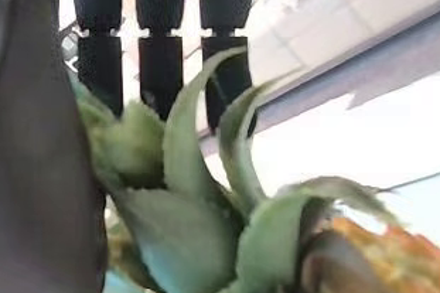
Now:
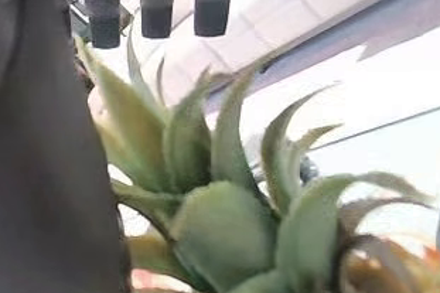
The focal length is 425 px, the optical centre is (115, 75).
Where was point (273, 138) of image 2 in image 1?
moved
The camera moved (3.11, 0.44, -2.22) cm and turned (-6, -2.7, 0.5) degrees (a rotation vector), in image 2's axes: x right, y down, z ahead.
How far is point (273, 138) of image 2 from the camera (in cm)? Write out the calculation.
Match in image 1: it moved, so can't triangulate
Estimated depth ≈ 11.8 cm
